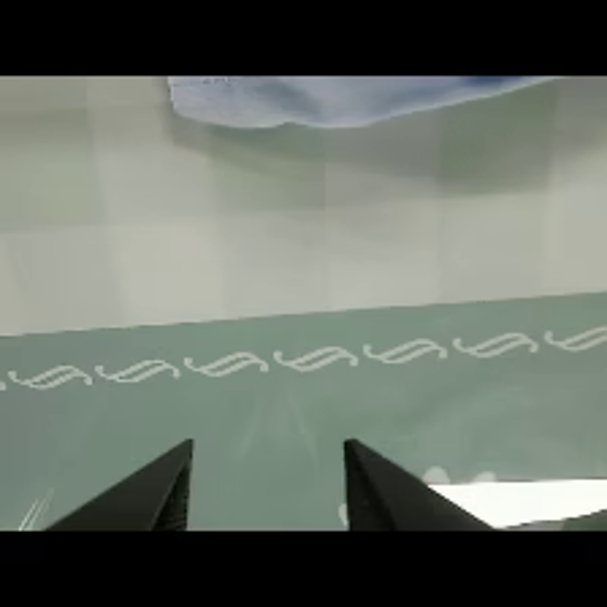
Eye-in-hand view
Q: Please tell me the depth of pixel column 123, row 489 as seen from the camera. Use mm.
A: 152
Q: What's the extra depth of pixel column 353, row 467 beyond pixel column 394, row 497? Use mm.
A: 29
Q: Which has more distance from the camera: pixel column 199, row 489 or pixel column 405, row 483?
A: pixel column 199, row 489
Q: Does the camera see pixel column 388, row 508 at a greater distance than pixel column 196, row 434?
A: No.
